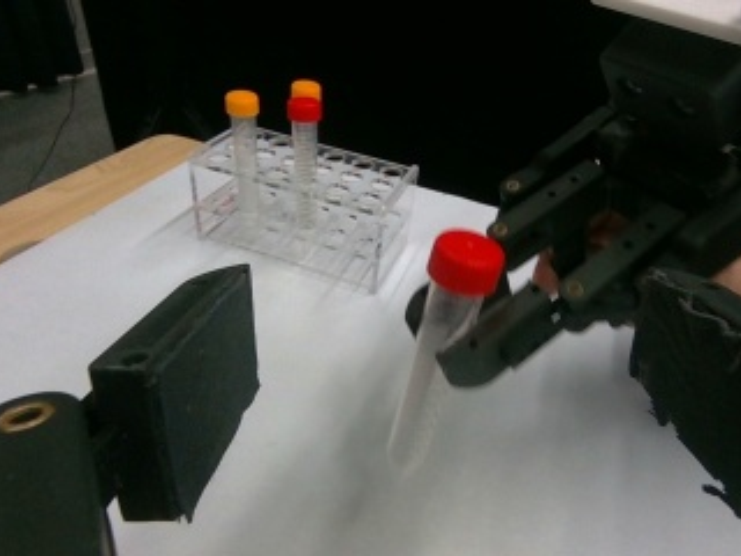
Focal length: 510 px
Prompt: Where along the depth axis is the red cap at x=468, y=253, counting from the camera? Roughly is fine.
Response: 6 inches

Prompt: Is the red cap at x=468, y=253 more than 0.4 inches wide, edge to edge? Return a boolean.
Response: true

